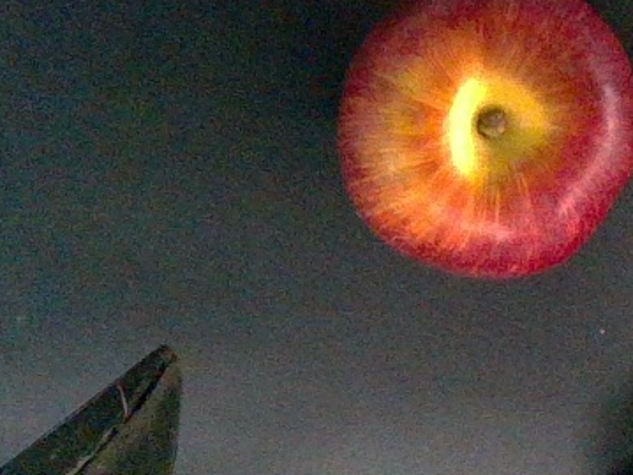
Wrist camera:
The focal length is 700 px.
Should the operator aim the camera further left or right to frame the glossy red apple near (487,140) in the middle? Right.
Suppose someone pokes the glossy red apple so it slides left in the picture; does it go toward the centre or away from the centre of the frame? Toward the centre.
